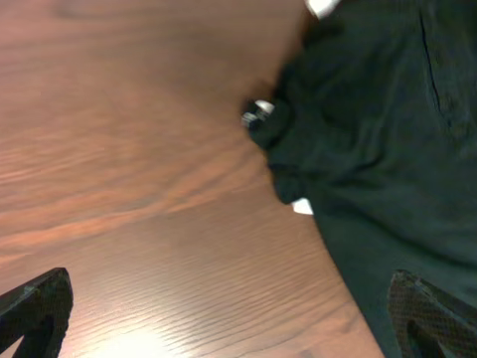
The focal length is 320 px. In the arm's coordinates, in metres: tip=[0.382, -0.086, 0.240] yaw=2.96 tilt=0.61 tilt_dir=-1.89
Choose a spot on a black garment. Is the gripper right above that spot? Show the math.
Black garment: at (411, 153)
Spot straight below the gripper: (206, 252)
Offset right in the image ≈ 0.231 m
Offset up in the image ≈ 0.111 m
Image right, in the arm's axes = (cos(yaw), sin(yaw)) = (cos(2.96), sin(2.96)) = (-0.984, 0.181)
Image up, in the arm's axes = (-sin(yaw), cos(yaw)) = (-0.181, -0.984)
Move = offset right · image right + offset up · image up = 0.231 · (-0.984, 0.181) + 0.111 · (-0.181, -0.984) = (-0.247, -0.067) m
Target = tip + move = (0.382, -0.086) + (-0.247, -0.067) = (0.135, -0.153) m
Distance to move = √((-0.247)² + (-0.067)²) = 0.256 m
Lined up (within 0.02 m)? 0.256 ≥ 0.02, so no
